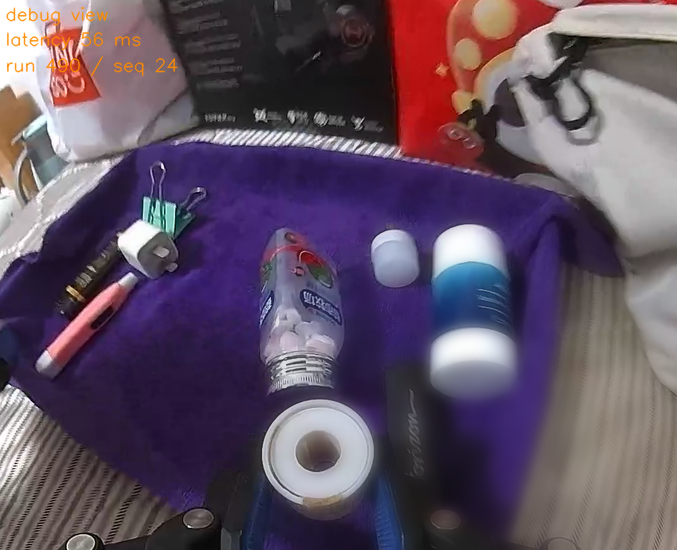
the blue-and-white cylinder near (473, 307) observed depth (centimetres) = 14.8
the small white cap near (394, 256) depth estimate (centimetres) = 19.2
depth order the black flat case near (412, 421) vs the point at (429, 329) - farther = point at (429, 329)
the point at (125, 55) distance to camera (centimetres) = 29.2
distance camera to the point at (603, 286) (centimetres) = 19.7
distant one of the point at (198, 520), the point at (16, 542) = point at (16, 542)
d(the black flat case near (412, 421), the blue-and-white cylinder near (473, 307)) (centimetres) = 5.1
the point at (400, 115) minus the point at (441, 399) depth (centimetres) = 12.3
